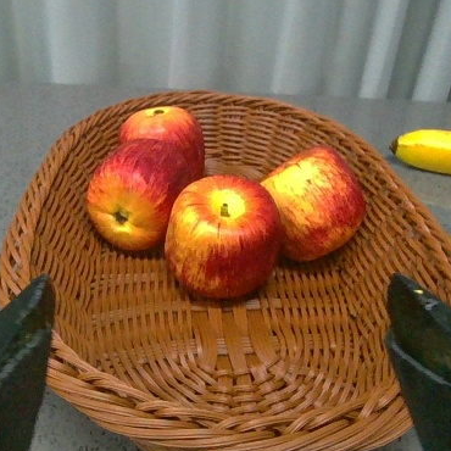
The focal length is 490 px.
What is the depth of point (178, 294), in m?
0.297
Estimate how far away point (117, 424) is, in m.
0.165
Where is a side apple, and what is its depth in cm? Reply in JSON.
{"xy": [137, 182], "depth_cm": 29.7}
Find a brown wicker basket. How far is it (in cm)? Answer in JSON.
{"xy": [278, 377], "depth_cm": 24.7}
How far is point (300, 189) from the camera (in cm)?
29.1
